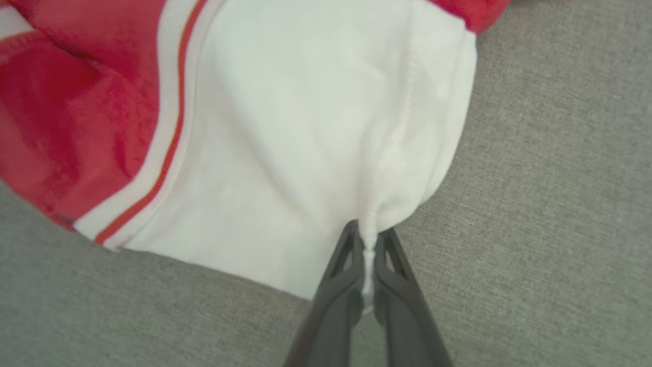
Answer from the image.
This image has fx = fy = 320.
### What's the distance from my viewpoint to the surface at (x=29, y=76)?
Approx. 12.5 cm.

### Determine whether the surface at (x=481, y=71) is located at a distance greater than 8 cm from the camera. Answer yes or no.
Yes.

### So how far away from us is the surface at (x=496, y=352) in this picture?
Approx. 11.3 cm.

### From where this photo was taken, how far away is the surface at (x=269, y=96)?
Approx. 11.2 cm.

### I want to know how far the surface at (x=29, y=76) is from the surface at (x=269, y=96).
Approx. 9.1 cm.

